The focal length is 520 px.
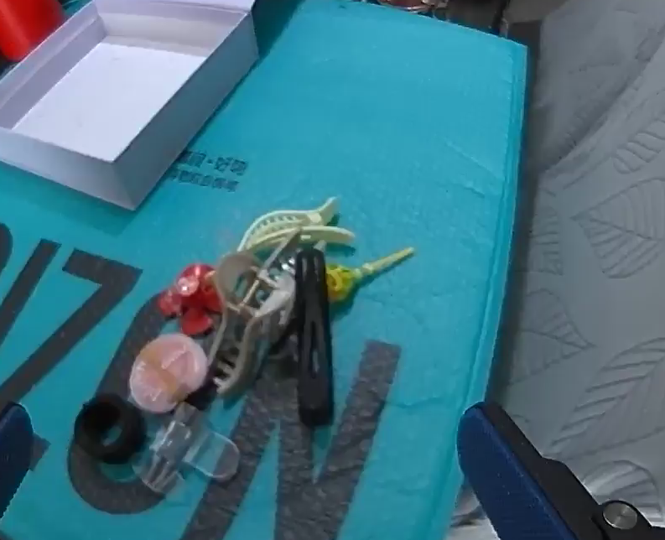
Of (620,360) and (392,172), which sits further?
(392,172)

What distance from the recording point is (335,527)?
27.1 centimetres

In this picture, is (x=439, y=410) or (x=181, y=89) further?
(x=181, y=89)

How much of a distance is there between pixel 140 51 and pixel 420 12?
32.8 centimetres

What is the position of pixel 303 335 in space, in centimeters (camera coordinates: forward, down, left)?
(32.7, 4.2, 1.8)

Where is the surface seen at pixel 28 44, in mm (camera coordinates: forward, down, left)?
(533, -293, 382)

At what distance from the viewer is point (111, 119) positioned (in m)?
0.46

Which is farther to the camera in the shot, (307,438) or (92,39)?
(92,39)

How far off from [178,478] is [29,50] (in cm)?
56.7

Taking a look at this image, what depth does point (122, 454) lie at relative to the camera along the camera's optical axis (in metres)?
0.29

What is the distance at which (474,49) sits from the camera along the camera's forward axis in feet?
1.57

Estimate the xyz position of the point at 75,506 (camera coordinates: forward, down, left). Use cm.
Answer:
(27.4, 15.4, 15.7)

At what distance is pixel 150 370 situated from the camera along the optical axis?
31.5 centimetres

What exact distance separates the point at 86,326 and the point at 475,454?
0.32 meters

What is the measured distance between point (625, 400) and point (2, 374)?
0.46m

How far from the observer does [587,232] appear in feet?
1.45

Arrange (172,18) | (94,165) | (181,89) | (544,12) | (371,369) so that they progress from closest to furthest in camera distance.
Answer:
(371,369) → (94,165) → (181,89) → (172,18) → (544,12)

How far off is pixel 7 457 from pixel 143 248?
314 mm

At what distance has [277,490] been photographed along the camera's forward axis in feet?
0.94

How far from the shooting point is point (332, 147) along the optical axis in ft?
1.41

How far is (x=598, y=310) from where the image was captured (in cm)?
39.1

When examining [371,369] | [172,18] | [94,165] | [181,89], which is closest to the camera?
[371,369]

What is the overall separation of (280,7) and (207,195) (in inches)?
10.86
